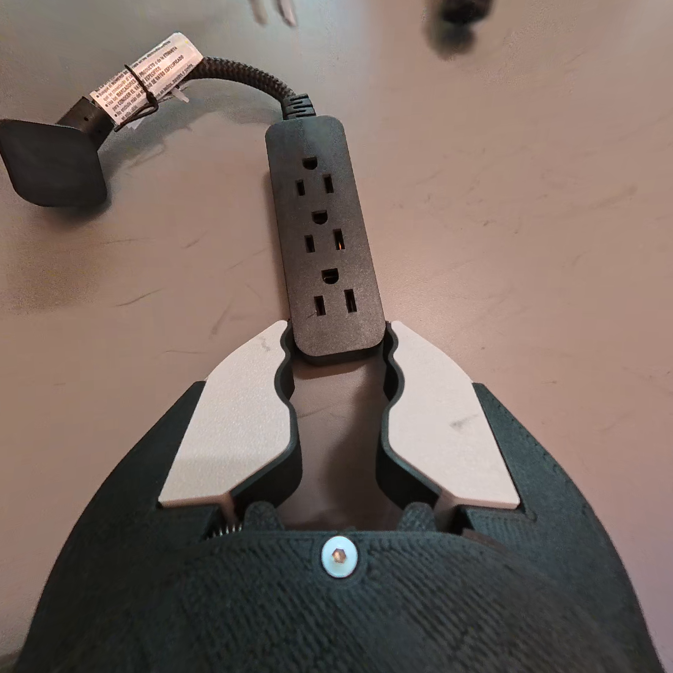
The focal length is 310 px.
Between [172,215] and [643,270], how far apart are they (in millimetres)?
245

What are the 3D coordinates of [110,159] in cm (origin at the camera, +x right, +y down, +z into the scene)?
(-12.5, -9.8, 17.3)

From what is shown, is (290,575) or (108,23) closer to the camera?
(290,575)

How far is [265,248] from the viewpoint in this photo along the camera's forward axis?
0.160m

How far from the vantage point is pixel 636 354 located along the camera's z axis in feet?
0.473

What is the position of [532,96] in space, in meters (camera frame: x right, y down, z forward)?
(0.117, -0.143, 0.184)

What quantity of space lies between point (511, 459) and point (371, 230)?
127mm

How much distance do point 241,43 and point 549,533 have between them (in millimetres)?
276

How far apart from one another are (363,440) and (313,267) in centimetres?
7.9

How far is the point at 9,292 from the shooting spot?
0.502 ft

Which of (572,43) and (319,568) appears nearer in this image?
(319,568)

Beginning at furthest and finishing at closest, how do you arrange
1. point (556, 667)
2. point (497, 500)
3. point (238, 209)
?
point (238, 209) > point (497, 500) > point (556, 667)

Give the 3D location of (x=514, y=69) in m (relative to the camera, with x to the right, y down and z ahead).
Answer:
(0.109, -0.162, 0.189)

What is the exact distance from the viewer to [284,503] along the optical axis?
12.9cm

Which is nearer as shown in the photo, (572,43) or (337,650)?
(337,650)

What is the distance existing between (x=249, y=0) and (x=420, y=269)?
213 millimetres

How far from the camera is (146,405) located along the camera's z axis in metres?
0.139

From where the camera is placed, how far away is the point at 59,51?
0.631 ft

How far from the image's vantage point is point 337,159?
0.145 meters

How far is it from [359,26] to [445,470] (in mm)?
261

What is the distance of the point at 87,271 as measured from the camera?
6.14 inches

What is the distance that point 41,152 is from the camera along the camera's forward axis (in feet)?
0.450

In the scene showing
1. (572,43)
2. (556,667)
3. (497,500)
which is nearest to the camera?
(556,667)
